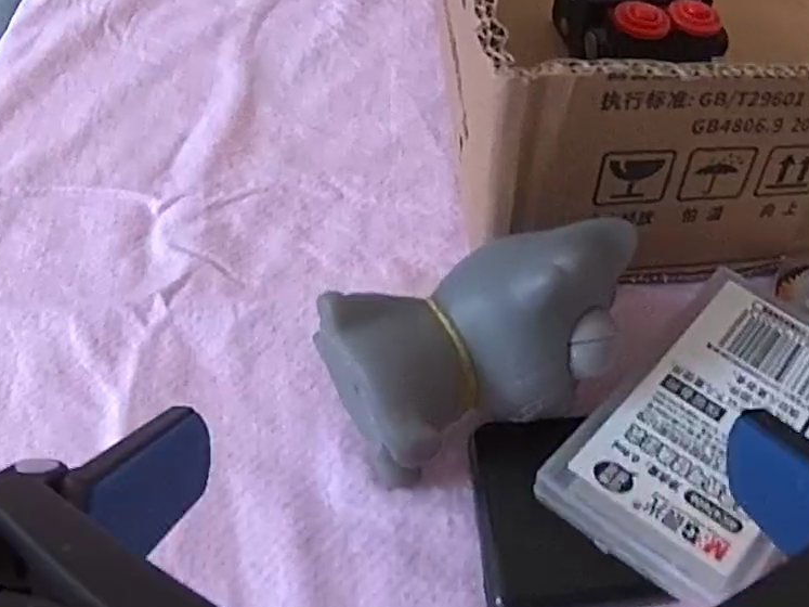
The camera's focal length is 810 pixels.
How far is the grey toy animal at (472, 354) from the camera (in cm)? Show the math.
True size ≈ 6.4 cm
Endpoints: (340, 396), (609, 313)
Apparent size = √((609 − 340)² + (396 − 313)²) = 282 px
Distance from the camera = focal length × true size / apparent size = 810 × 6.4 / 282 = 18.4 cm
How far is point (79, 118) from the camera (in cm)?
27.5
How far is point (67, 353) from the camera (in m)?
0.208
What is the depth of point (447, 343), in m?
0.177
